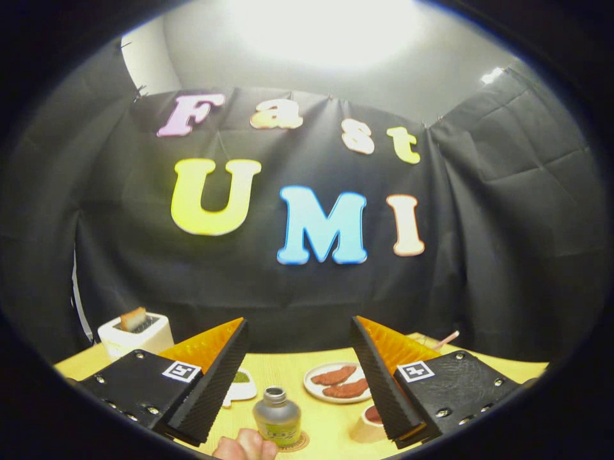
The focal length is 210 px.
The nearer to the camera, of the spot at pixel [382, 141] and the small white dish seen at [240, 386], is the small white dish seen at [240, 386].
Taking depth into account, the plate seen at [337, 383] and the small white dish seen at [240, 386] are 22.6 centimeters apart.
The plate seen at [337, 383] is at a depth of 36.1 centimeters.
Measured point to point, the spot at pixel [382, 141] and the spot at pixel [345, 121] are 21.0 centimeters apart.
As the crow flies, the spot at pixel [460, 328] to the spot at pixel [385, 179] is 83.8 centimeters.
